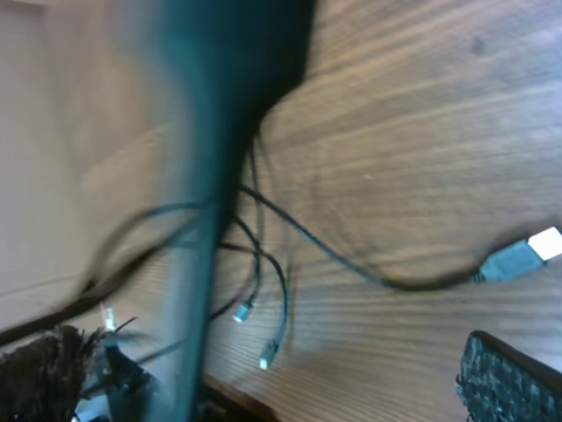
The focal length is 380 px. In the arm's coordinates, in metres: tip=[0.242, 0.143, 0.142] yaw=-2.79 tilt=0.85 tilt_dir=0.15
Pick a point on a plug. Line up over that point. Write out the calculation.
Plug: at (522, 257)
Going straight down, the gripper lands at: (507, 222)
Offset right in the image ~ 0.010 m
Offset up in the image ~ -0.015 m
Image right, in the arm's axes = (cos(yaw), sin(yaw)) = (cos(-2.79), sin(-2.79)) = (-0.939, -0.344)
Image up, in the arm's axes = (-sin(yaw), cos(yaw)) = (0.344, -0.939)
Move = offset right * image right + offset up * image up = 0.010 * (-0.939, -0.344) + (-0.015) * (0.344, -0.939) = (-0.015, 0.011) m
Goal = tip + move = (0.242, 0.143) + (-0.015, 0.011) = (0.227, 0.154) m
Length of the move = sqrt((-0.015)**2 + 0.011**2) = 0.019 m
Already lined up (within 0.02 m)? 0.019 < 0.02, so yes
